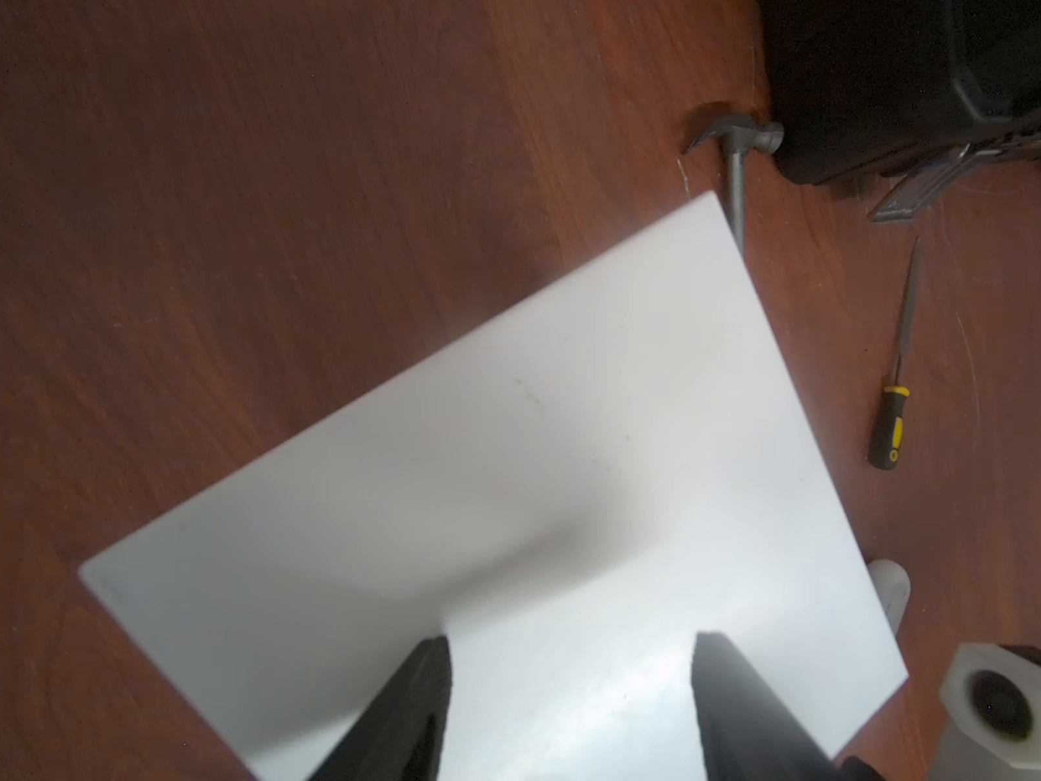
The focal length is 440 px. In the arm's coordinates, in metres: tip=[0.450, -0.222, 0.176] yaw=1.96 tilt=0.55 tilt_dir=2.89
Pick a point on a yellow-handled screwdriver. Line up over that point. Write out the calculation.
Yellow-handled screwdriver: pixel (887, 429)
Where the gripper would land: (560, 612)
Error right in the image ≈ 0.310 m
Error up in the image ≈ 0.016 m
Image right, in the arm's axes = (cos(yaw), sin(yaw)) = (cos(1.96), sin(1.96)) = (-0.379, 0.925)
Image up, in the arm's axes = (-sin(yaw), cos(yaw)) = (-0.925, -0.379)
Move = error right × image right + error up × image up = 0.310 × (-0.379, 0.925) + 0.016 × (-0.925, -0.379) = (-0.132, 0.281) m
Goal = tip + move = (0.450, -0.222) + (-0.132, 0.281) = (0.318, 0.059) m
Length of the move = √((-0.132)² + 0.281²) = 0.310 m
Lined up already (within 0.02 m)? 0.310 ≥ 0.02, so no
